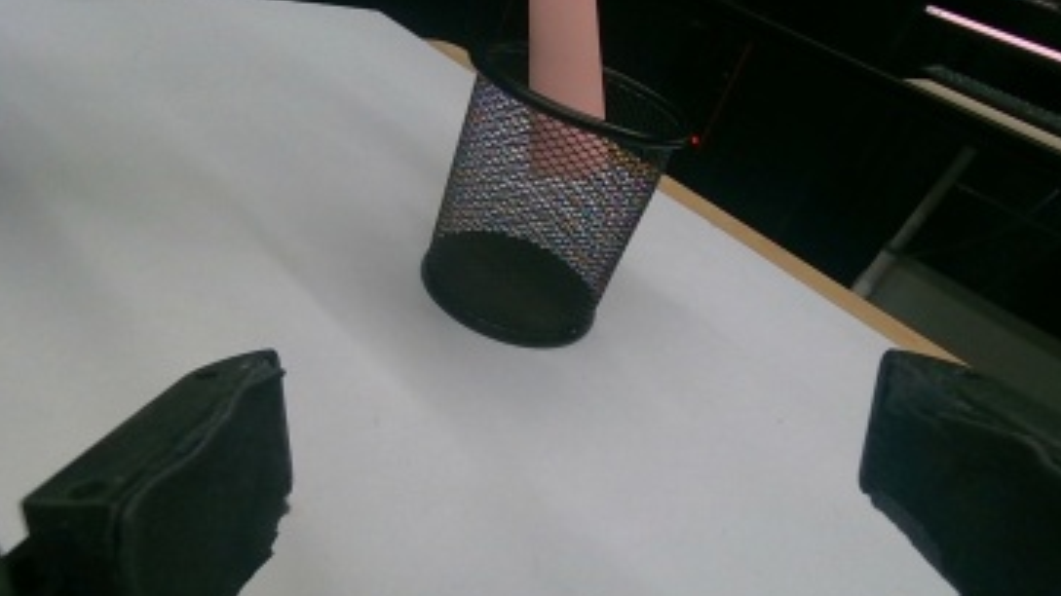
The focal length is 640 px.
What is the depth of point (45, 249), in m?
0.22
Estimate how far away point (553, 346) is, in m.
0.27
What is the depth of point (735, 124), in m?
1.80
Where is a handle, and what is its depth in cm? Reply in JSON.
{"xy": [562, 39], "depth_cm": 23.7}
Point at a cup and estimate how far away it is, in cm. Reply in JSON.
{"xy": [539, 226], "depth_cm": 23.6}
